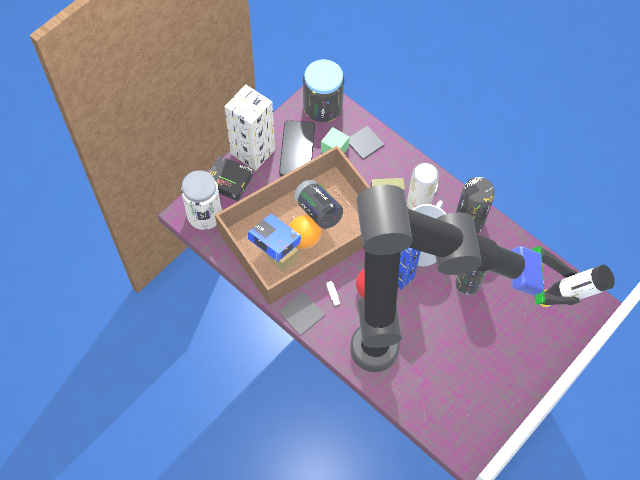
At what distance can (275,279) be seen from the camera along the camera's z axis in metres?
1.968

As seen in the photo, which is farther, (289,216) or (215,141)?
(215,141)

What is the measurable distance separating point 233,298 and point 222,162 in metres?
0.783

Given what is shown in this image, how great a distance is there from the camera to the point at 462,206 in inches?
76.30

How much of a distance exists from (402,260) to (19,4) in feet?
6.509

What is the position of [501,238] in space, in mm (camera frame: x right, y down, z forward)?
(380, -3, 2019)

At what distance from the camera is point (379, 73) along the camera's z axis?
312.3 cm

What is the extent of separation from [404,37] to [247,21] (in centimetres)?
103.2

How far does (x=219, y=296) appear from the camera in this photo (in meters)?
2.771

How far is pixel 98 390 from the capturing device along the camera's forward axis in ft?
8.672

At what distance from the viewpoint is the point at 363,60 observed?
314.6 centimetres

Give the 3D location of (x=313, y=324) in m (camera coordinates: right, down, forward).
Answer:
(-0.013, 0.169, 1.927)

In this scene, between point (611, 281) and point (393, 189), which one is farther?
point (611, 281)

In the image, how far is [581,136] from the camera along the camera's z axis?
302.6 centimetres

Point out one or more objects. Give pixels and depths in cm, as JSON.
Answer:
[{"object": "box", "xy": [231, 177], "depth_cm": 204.5}]

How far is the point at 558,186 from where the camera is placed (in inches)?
115.95

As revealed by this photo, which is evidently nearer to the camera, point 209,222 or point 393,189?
point 393,189

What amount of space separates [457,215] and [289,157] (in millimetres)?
629
